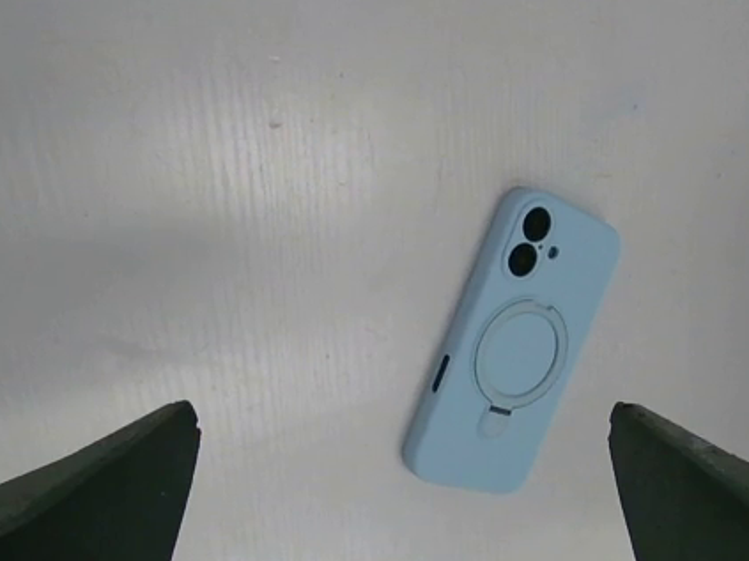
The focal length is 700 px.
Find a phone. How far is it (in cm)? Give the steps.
Pixel: (540, 275)
Opposite edges: (453, 485), (569, 206)
Span in the image = sqrt((569 - 453)^2 + (485 - 206)^2) = 302 px
Real span ≈ 14.8 cm
Depth = focal length * real span / span in the image = 700 * 14.8 / 302 = 34.3 cm
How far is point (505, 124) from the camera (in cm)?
31.2
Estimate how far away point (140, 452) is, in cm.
12.0
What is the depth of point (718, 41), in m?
0.36
